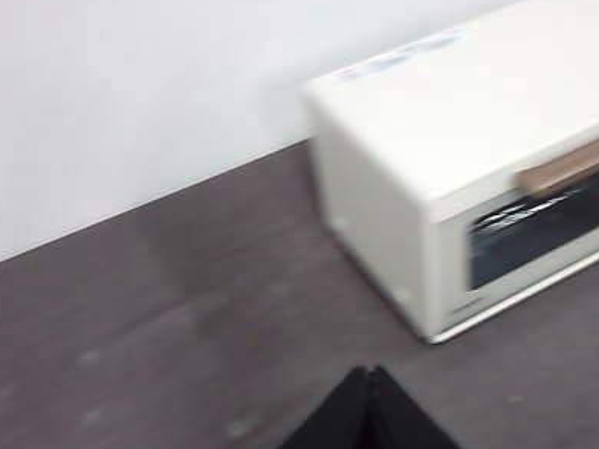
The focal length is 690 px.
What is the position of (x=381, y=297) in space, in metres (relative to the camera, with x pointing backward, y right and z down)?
(-0.706, 0.084, 0.075)

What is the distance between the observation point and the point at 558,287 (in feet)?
2.22

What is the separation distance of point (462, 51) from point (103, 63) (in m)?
0.37

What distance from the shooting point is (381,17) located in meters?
0.87

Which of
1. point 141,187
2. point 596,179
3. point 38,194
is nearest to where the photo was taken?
point 596,179

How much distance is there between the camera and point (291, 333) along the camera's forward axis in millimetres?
689

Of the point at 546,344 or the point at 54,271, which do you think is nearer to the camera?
the point at 546,344

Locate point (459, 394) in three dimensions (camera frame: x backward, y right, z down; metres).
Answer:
(-0.606, 0.142, 0.153)

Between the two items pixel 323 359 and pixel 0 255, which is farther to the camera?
pixel 0 255

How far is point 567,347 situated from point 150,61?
51.8 centimetres

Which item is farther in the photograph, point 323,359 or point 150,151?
point 150,151

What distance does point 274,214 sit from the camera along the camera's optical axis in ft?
2.72

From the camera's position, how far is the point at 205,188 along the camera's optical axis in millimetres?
882

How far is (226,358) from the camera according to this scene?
2.231ft

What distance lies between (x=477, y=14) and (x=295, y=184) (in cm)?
34.6

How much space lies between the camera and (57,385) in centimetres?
68.8

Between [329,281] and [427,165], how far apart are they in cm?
24.0

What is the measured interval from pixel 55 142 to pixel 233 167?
216 millimetres

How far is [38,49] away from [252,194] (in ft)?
0.92

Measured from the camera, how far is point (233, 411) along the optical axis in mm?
633

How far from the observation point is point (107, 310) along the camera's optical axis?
752mm

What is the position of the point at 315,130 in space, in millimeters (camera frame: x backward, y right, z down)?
(-667, 16, -90)

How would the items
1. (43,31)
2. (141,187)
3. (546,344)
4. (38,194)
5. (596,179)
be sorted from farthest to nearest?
1. (141,187)
2. (38,194)
3. (43,31)
4. (546,344)
5. (596,179)
